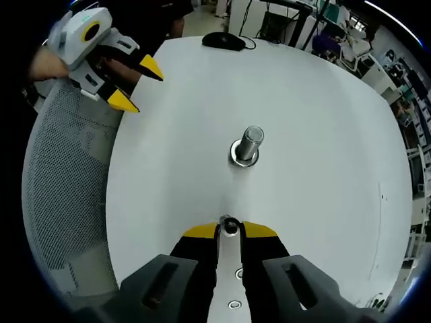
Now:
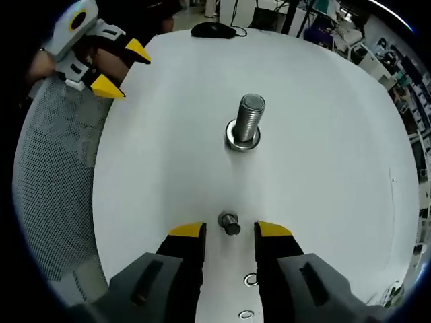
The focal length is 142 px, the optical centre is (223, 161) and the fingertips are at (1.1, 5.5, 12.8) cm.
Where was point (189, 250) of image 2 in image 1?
[204, 251]
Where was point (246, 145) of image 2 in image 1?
[246, 163]
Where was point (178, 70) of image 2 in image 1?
[188, 83]
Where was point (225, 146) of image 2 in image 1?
[229, 162]
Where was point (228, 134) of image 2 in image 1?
[232, 152]
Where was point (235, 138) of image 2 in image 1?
[237, 156]
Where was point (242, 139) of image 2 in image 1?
[243, 158]
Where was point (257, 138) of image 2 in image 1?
[256, 157]
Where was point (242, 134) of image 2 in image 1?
[244, 154]
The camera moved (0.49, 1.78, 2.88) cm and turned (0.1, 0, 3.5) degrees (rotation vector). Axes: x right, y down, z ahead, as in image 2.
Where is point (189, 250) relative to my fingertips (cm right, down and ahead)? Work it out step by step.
Match in image 1: (204, 251)
Lens distortion: too large to triangulate
Depth by eye ≈ 7.4 cm
Right of the camera ≈ -2.1 cm
Down from the camera ≈ 5.6 cm
From the fingertips = (right, down, depth) - fingertips = (-2.1, 5.6, 7.4) - (1.1, 5.5, 12.8) = (-3.2, 0.1, -5.4) cm
Between the fingers? no
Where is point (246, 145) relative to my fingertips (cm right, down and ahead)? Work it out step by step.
Match in image 1: (246, 163)
Lens distortion: small
Without the rotation = (246, 163) rotated by (-0.1, 0, -3.5) degrees = (246, 162)
Disparity in y = 162 - 145 = 17 px
Pixels from centre = 162 - 161 = 1 px
Depth = (focal length × move down - pixels from centre × move ahead) / disparity = (142 × 1.78 - 1 × 2.88) / 17 = (252.76 - 2.88) / 17 = 249.88 / 17 = 14.7 cm
Right of the camera = (x - centre x) × depth / focal length = (246 - 223) × 14.7 / 142 = 2.4 cm
Down from the camera = (y - centre y) × depth / focal length = (145 - 161) × 14.7 / 142 = -1.7 cm
From the fingertips = (right, down, depth) - fingertips = (2.4, -1.7, 14.7) - (1.1, 5.5, 12.8) = (1.3, -7.2, 1.9) cm
Between the fingers? no
